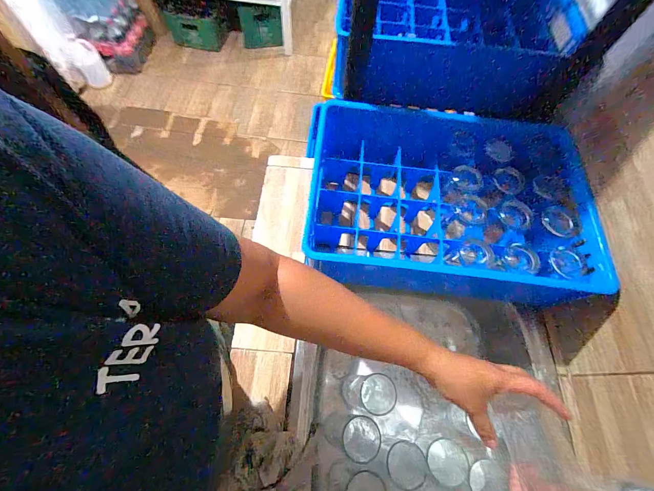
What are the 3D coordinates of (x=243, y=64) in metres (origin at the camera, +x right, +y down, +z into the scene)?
(-0.600, -1.292, 2.146)

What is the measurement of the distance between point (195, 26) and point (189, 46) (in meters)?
0.132

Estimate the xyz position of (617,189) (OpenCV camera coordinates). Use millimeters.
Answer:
(465, -90, 480)

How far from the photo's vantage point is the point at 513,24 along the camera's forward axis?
73.0cm

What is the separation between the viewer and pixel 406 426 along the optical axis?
63.2cm

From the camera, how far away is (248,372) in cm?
51.2

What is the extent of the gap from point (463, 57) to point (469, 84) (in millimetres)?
81

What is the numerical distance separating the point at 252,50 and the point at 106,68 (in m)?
0.973

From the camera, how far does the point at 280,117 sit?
6.432ft

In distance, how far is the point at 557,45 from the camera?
0.674 m

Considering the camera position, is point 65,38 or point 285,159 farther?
point 65,38

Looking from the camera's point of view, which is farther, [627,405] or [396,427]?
[396,427]

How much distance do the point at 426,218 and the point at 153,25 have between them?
2303mm

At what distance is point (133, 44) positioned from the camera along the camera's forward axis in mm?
1900

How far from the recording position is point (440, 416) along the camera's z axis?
64.6cm

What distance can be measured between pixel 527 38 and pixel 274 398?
0.963m

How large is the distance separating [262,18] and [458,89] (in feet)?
6.406

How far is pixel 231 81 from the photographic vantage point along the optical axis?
6.678ft

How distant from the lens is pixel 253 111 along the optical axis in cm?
199.1

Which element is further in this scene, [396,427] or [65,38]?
[65,38]

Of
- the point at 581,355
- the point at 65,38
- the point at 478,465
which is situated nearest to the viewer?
the point at 581,355

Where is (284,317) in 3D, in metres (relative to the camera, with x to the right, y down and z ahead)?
(-0.049, 0.083, 0.349)

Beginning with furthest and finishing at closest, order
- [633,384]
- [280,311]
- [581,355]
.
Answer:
[581,355], [633,384], [280,311]
